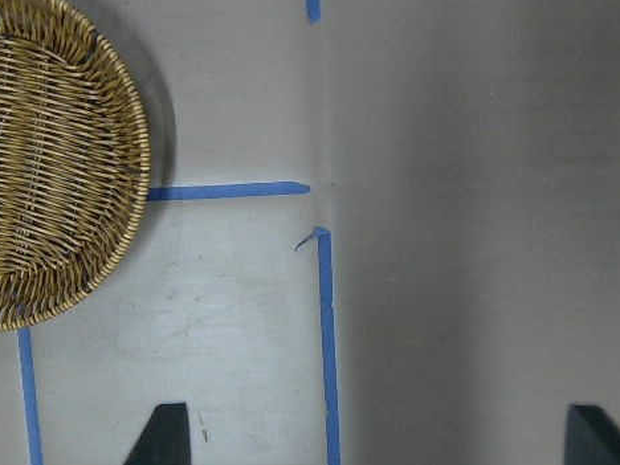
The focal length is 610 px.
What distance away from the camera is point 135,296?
0.469 metres

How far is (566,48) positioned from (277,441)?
367 millimetres

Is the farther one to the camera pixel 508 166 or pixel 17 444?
pixel 17 444

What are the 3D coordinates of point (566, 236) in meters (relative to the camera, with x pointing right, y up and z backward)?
(0.192, -0.003, -0.457)

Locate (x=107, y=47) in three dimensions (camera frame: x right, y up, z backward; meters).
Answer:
(-0.136, 0.125, -0.411)

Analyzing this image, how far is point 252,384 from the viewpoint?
47.6cm

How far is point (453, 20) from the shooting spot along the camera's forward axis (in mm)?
439

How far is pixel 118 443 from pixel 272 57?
0.319m

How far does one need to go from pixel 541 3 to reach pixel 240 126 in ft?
0.771

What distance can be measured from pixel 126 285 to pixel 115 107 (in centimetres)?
13.3

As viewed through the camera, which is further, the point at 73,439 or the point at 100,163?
the point at 73,439

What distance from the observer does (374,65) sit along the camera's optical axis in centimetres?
44.4

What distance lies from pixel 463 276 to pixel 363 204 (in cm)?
9.3

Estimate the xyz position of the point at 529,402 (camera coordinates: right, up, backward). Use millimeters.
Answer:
(169, -131, -474)

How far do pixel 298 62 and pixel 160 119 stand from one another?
11.0 centimetres

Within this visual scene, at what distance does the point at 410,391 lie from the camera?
47.4 cm

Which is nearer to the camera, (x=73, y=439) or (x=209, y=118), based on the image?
(x=209, y=118)

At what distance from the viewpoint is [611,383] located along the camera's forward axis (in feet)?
1.545

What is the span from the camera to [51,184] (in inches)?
17.78

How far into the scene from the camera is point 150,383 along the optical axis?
1.567 ft

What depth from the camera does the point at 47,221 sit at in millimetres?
456
